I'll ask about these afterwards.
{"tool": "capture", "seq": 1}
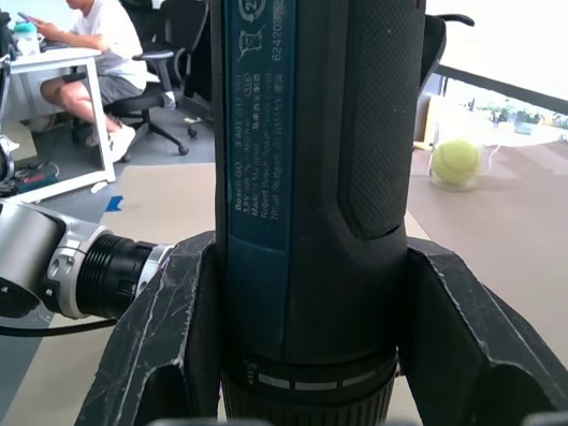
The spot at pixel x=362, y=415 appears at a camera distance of 83 mm.
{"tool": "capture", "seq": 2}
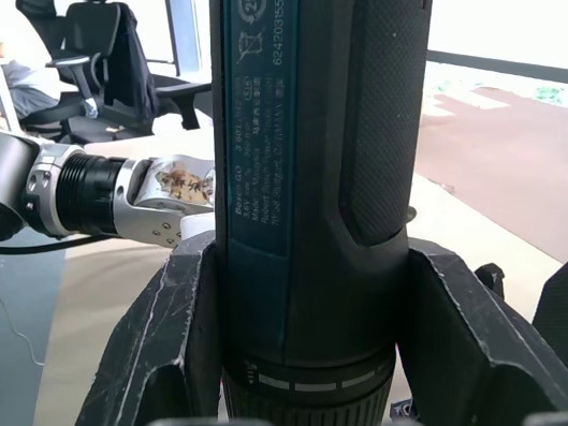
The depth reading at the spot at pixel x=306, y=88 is 61 mm.
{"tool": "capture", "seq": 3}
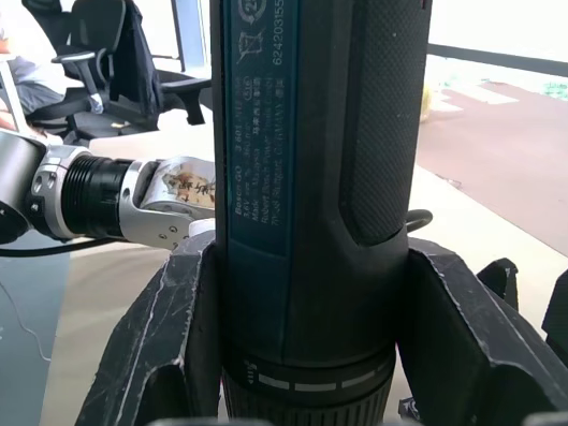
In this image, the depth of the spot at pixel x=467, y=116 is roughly 683 mm.
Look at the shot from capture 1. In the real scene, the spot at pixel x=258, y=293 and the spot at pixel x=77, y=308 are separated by 257 mm, point to point.
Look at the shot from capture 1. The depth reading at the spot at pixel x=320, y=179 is 65 mm.
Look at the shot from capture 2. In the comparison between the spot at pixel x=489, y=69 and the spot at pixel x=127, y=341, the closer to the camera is the spot at pixel x=127, y=341.
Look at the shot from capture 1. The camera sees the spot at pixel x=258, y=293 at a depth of 74 mm.
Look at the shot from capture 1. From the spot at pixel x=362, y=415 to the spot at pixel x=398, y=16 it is 72 mm.
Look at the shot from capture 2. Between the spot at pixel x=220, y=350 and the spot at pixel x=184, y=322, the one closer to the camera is the spot at pixel x=184, y=322.
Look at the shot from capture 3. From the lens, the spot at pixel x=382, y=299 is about 77 mm away.
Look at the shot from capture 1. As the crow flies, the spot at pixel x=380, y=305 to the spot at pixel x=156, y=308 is 39 mm.
